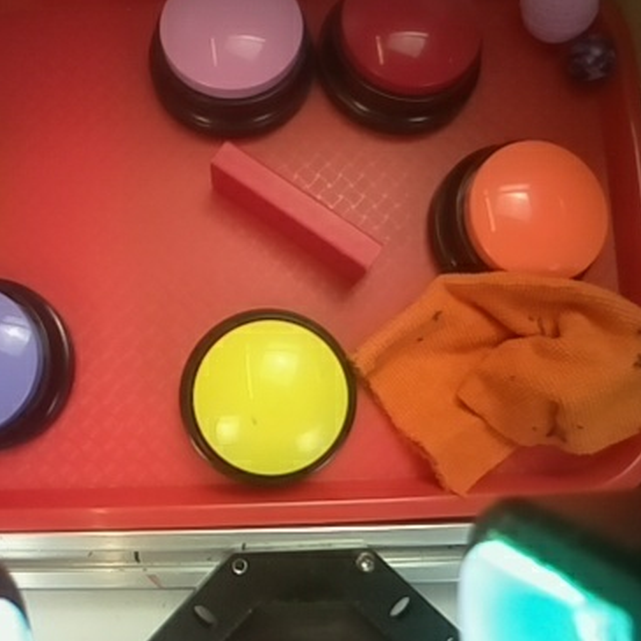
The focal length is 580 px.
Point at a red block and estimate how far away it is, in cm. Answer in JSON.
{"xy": [295, 211], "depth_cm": 28.2}
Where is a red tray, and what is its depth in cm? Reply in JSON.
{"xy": [86, 148], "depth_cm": 31.5}
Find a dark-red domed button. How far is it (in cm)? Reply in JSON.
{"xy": [406, 34], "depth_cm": 28.5}
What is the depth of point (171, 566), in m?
0.307
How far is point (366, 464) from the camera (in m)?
0.308
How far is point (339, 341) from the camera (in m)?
0.308
